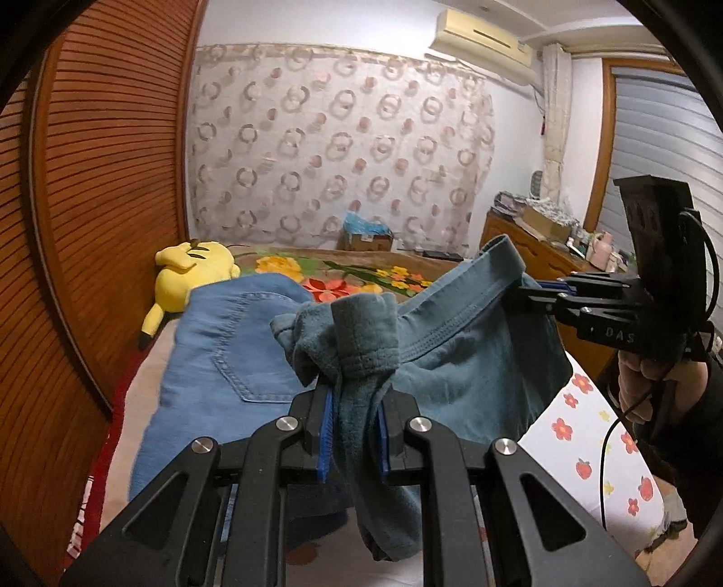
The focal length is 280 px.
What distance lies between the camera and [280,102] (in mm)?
1553

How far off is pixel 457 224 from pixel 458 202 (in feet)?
0.598

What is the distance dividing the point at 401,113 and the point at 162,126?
1608 millimetres

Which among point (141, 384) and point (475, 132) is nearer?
point (141, 384)

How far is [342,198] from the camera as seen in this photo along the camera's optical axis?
1937 mm

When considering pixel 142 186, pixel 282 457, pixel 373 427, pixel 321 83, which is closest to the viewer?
pixel 282 457

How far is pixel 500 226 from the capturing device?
1.900m

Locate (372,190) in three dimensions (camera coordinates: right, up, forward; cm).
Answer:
(13.5, 83.3, 192.7)

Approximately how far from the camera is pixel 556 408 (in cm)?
31.7

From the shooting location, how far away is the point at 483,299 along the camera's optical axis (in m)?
0.158

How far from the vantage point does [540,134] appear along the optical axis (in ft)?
5.515

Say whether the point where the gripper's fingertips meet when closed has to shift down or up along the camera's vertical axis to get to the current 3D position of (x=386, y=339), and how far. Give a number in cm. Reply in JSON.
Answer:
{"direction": "up", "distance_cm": 2.2}

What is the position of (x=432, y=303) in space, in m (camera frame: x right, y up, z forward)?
(0.043, 0.001, 0.147)

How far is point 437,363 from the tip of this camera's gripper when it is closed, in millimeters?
45

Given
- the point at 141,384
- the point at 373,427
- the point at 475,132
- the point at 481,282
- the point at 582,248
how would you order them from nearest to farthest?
the point at 373,427 → the point at 481,282 → the point at 141,384 → the point at 582,248 → the point at 475,132

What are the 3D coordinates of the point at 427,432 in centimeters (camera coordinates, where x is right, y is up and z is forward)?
(2.1, -3.7, 7.4)

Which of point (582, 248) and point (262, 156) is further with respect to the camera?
point (262, 156)

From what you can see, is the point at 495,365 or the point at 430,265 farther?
the point at 430,265

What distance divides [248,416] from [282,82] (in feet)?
7.075

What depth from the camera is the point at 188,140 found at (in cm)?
157.9

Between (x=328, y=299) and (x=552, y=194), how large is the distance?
1871 millimetres

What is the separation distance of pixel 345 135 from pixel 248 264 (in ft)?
4.122

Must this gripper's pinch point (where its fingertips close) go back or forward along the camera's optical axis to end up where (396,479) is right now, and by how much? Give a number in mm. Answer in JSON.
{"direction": "back", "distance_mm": 65}

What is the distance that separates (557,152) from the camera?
4.845 feet

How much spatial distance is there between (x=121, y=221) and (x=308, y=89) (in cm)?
163.9

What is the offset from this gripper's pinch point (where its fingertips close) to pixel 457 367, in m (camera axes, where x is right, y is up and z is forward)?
(0.059, 0.000, 0.016)

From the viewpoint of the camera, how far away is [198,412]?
158 millimetres
